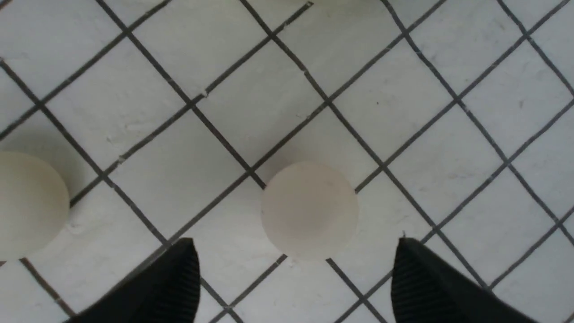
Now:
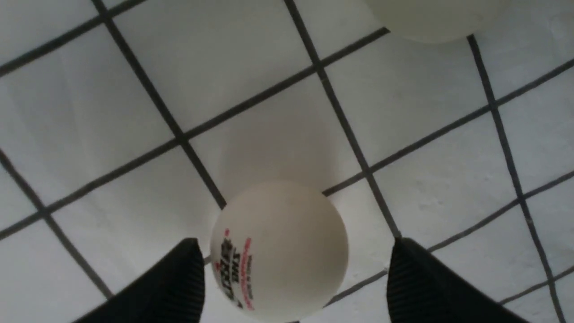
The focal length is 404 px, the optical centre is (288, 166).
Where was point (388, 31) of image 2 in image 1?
out of view
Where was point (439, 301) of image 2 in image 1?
on the gripper
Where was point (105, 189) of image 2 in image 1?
out of view
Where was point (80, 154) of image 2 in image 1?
out of view
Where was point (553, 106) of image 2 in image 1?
out of view
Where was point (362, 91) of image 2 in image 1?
out of view
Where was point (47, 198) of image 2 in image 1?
out of view
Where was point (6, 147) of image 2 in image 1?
out of view
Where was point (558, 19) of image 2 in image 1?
out of view
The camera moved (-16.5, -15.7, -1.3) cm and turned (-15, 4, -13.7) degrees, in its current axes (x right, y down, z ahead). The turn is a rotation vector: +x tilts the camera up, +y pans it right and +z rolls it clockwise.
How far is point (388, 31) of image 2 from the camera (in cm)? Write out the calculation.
Match in image 1: out of view, so can't triangulate
Estimated depth: about 12.5 cm
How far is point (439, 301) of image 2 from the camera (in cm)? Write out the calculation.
Match in image 1: it moves with the camera, so can't triangulate
Estimated depth: about 8.5 cm
